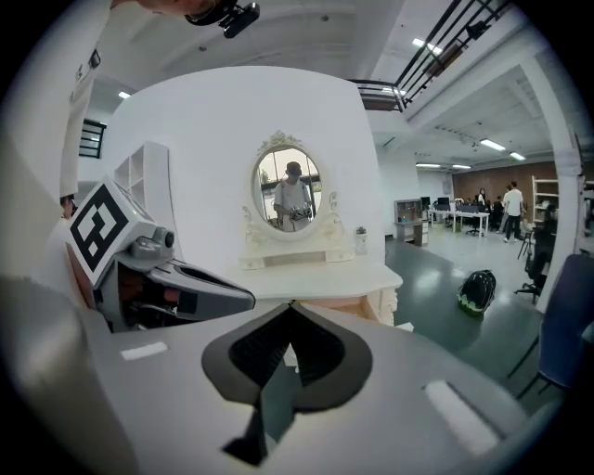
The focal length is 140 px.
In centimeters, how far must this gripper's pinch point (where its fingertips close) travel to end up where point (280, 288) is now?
54.9

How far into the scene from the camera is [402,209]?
10.829 feet

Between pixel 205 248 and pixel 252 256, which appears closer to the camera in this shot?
pixel 252 256

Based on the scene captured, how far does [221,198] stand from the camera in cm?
93.2

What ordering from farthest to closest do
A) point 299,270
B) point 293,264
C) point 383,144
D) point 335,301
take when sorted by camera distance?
point 383,144
point 293,264
point 299,270
point 335,301

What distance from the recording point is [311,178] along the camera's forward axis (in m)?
0.880

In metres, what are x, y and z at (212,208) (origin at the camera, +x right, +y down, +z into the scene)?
(-0.636, -0.207, 0.955)

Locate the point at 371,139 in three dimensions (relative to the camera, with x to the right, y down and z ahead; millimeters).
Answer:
(512, -655, 778)

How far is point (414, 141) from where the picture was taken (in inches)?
101.33

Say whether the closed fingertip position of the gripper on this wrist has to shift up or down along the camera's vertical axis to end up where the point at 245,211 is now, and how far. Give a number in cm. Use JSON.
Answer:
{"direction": "up", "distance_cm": 21.6}

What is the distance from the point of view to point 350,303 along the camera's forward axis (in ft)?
2.011

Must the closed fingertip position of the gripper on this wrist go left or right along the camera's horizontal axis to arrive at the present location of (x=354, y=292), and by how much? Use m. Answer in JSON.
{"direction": "right", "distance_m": 0.234}

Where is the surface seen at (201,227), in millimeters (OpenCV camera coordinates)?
(-755, -63, 996)

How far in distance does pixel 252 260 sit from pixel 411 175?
15.526 feet

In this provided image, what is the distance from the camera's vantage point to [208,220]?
3.203ft

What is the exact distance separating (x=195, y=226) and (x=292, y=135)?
1011mm

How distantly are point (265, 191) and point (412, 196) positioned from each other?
172.10 inches

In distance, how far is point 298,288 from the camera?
1.946ft

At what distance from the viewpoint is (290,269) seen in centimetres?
81.5

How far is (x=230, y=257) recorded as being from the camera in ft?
3.284

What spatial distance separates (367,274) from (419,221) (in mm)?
3966

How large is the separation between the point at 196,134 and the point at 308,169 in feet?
3.281

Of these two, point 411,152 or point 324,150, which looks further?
point 411,152

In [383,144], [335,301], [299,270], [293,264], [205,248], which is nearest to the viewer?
[335,301]

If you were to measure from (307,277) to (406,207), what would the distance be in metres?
4.072

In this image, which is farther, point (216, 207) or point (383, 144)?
point (383, 144)

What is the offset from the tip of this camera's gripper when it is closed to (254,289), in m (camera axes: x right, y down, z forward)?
(-0.190, 0.204, 0.519)
